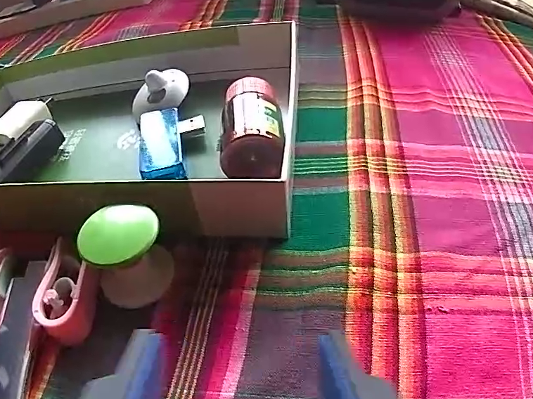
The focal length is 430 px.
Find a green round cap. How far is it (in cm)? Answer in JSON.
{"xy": [115, 235], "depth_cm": 16.0}
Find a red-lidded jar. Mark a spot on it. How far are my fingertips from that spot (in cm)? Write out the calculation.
Where the fingertips would meet: at (239, 353), depth ≈ 12.9 cm
Red-lidded jar: at (252, 147), depth ≈ 18.8 cm
Forward = object depth - fingertip depth = 18.8 - 12.9 = 5.9 cm
Right of the fingertips ≈ 0.6 cm
Down from the fingertips ≈ -7.5 cm
Straight-line distance = √(forward² + right² + down²) = √(5.9² + 0.6² + (-7.5)²) = 9.6 cm
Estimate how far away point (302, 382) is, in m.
0.14
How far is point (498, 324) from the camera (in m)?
0.14
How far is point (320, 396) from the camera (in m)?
0.14
